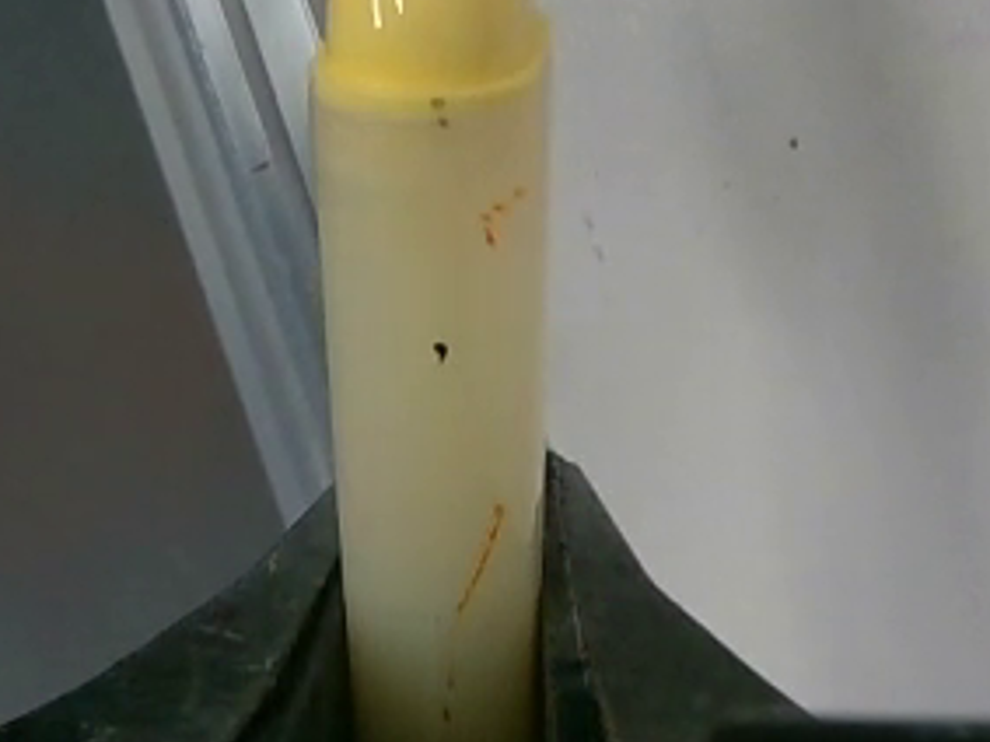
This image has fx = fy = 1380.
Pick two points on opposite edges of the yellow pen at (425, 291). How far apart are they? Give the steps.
Actual span ≈ 1.4 cm
Opposite edges: (328, 291), (545, 293)
Apparent span = √((545 − 328)² + (293 − 291)²) = 217 px
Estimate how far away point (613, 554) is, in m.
0.112
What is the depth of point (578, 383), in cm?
35.9
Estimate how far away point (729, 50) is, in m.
0.319
